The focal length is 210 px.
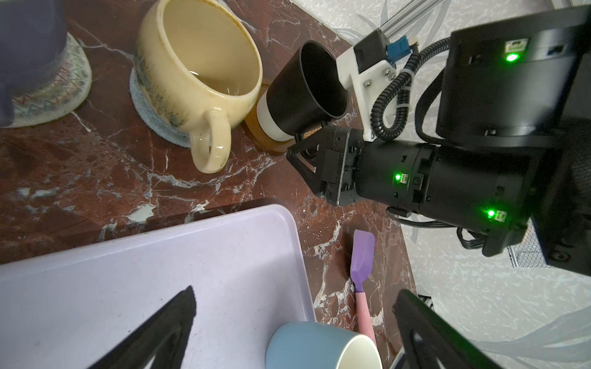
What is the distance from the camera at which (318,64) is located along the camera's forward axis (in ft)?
0.875

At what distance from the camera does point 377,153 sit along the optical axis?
6.99 inches

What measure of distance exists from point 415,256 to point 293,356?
546 mm

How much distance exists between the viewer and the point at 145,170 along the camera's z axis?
199 millimetres

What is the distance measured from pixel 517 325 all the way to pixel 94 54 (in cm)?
85.0

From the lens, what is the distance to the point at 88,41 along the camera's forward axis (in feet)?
0.620

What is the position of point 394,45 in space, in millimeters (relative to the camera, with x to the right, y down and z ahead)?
(84, -108, 175)

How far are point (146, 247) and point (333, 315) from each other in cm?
27.5

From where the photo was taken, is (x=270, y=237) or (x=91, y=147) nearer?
(x=91, y=147)

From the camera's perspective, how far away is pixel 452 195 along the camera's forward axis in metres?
0.141

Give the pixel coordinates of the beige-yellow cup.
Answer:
(198, 64)

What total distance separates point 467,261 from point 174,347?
671 millimetres

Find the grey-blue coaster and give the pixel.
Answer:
[144, 108]

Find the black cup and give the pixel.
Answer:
[307,86]

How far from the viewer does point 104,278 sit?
16.3 cm

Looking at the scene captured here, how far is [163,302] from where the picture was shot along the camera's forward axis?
18.4 centimetres

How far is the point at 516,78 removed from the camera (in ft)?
0.332

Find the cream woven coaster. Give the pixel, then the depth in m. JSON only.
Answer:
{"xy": [54, 92], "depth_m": 0.162}

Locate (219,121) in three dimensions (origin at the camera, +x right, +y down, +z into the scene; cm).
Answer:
(-6.1, -4.7, 16.7)

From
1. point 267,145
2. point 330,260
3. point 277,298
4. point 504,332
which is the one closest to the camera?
point 277,298

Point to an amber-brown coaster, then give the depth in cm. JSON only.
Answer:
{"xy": [263, 140], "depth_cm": 28.9}

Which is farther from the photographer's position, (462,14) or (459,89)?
(462,14)
